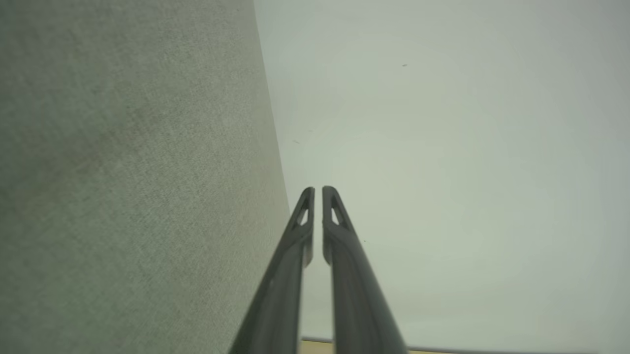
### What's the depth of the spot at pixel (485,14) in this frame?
39.1 cm

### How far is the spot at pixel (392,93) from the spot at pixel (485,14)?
19.4 cm

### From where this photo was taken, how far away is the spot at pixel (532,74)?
41.7 cm

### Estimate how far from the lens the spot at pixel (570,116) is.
43.8 cm

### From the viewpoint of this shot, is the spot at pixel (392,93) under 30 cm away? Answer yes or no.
No

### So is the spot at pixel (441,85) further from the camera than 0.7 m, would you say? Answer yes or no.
No

